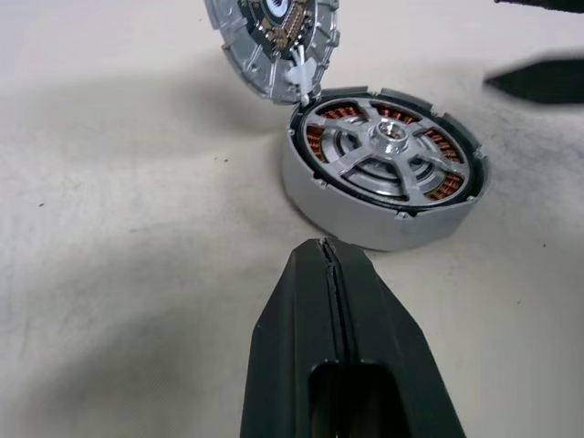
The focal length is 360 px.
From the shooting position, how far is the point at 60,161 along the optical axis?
0.173 meters

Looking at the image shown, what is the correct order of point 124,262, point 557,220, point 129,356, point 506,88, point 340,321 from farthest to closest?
point 557,220 → point 506,88 → point 124,262 → point 129,356 → point 340,321

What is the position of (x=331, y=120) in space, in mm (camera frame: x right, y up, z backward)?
(19, 49, -175)

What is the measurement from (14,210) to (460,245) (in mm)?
202

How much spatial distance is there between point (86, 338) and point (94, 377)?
0.014m

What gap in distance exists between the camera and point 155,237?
0.499 ft

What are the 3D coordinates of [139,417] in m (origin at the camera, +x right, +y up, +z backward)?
(-0.048, -0.062, -0.109)

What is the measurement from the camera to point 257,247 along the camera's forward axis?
0.155 m

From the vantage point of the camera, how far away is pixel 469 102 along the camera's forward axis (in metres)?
0.251

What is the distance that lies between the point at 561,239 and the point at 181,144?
202mm

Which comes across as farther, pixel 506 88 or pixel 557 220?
pixel 557 220

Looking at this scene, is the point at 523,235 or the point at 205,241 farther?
the point at 523,235

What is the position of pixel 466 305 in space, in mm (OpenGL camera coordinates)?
(73, -36, -148)

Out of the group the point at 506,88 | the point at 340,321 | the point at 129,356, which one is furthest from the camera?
the point at 506,88

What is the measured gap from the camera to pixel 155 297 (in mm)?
135

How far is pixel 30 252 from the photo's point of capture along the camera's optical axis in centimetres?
14.1

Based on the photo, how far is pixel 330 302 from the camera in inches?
2.67

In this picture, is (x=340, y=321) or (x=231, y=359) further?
(x=231, y=359)

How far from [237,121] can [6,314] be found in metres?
0.141

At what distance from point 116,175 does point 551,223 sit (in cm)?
22.3

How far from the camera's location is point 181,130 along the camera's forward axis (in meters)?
0.196

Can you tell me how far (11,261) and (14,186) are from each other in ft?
0.139

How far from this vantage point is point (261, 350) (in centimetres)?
6.2
